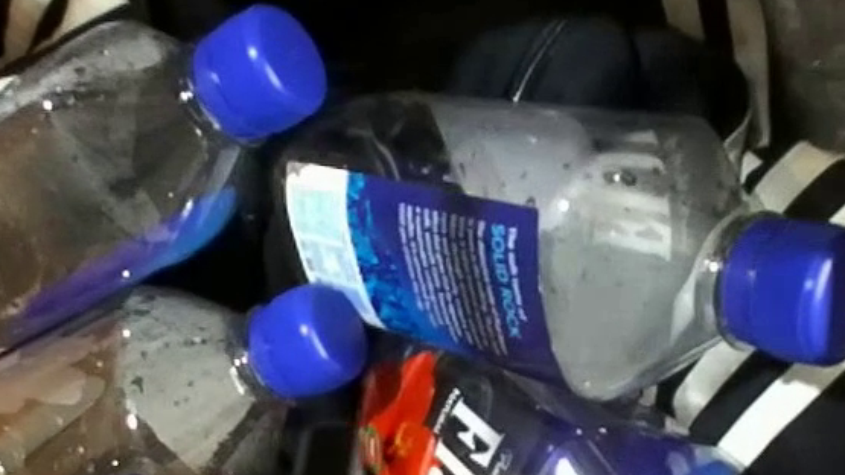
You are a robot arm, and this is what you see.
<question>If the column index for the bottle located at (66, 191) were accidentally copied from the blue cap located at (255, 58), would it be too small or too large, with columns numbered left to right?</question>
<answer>Too large</answer>
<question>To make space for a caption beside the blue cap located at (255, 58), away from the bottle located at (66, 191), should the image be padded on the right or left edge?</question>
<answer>Right</answer>
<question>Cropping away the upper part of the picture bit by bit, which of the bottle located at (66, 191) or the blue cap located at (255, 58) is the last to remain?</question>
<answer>The bottle</answer>
